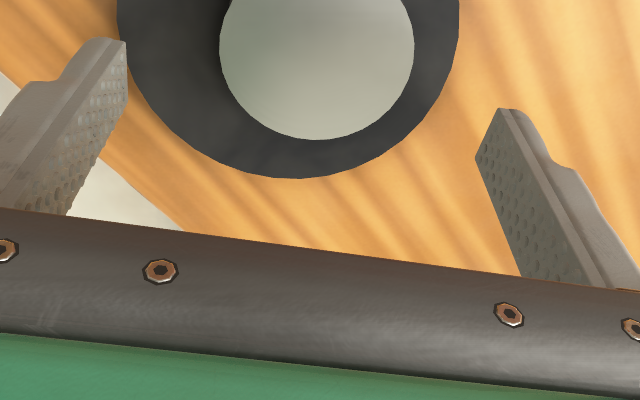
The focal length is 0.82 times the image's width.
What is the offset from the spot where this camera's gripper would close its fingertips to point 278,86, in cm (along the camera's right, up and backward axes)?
(-1.4, 1.3, -3.6)

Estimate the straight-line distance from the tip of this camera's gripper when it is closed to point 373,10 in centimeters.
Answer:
4.4

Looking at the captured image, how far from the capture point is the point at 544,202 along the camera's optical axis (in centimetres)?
12.9

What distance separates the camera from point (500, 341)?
0.074 m

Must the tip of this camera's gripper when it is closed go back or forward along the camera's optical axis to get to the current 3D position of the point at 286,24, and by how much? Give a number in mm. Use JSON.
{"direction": "forward", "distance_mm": 21}

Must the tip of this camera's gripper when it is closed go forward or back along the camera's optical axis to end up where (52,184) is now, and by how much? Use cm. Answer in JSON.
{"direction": "back", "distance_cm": 5.2}

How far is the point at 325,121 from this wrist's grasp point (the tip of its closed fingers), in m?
0.046

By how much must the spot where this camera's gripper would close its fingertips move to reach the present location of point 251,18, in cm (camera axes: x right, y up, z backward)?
(-2.2, 3.3, -1.9)

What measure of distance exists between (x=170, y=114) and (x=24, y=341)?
184 mm

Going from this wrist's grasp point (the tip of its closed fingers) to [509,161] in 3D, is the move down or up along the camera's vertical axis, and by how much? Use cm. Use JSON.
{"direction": "down", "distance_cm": 1.9}

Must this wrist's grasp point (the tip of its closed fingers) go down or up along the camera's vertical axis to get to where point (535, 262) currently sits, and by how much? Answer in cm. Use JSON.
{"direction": "down", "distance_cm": 4.5}

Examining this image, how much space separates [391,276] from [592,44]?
0.701 feet

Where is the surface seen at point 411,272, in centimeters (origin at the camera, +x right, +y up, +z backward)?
(1.4, -1.1, -8.1)

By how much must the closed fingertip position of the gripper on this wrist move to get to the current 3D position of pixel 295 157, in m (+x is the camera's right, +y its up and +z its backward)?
(-0.010, -0.009, -0.087)

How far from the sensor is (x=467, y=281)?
3.22 inches

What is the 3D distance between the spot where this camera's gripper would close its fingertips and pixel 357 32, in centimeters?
4.0

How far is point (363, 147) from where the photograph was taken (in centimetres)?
24.6

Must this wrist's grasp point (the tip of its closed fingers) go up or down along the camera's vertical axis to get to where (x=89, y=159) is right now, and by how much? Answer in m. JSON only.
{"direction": "down", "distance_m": 0.019}

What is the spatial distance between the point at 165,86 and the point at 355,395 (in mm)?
191

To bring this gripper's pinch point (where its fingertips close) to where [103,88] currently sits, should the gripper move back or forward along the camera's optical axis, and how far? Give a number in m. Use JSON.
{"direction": "back", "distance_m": 0.029}
